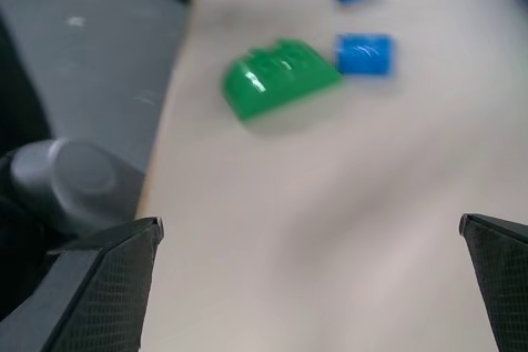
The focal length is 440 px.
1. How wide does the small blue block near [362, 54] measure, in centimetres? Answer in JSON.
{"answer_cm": 3.1}
